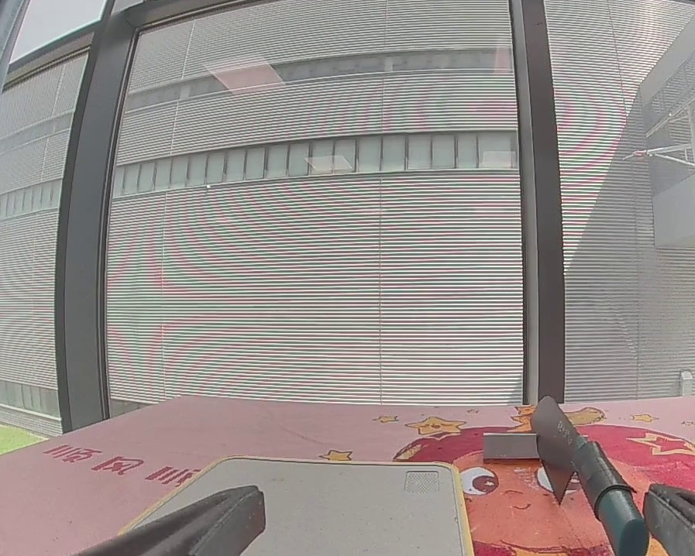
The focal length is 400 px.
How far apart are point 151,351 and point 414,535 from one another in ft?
3.911

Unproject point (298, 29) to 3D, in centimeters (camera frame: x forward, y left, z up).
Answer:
(119.1, 18.1, 78.5)

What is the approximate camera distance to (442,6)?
42.19 inches

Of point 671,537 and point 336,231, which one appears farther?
point 336,231

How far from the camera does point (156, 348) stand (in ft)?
4.025

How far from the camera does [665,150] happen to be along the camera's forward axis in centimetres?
86.0

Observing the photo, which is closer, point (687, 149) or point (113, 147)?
point (687, 149)

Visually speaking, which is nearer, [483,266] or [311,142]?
[483,266]

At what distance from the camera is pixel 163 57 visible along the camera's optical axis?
1332 millimetres

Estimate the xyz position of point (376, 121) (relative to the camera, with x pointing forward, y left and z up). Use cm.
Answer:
(109.2, -7.1, 43.5)

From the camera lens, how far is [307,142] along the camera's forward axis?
3.746 feet

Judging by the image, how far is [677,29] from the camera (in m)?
0.851

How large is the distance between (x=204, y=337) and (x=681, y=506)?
122.8cm

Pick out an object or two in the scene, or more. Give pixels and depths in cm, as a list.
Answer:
- cutting board (321, 519): 27.2 cm
- knife (586, 466): 21.9 cm

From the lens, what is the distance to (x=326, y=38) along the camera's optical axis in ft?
3.808

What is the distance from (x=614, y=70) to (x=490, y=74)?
1.201 feet

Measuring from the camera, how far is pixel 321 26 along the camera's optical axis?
1.170m

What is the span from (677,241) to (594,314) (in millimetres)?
316
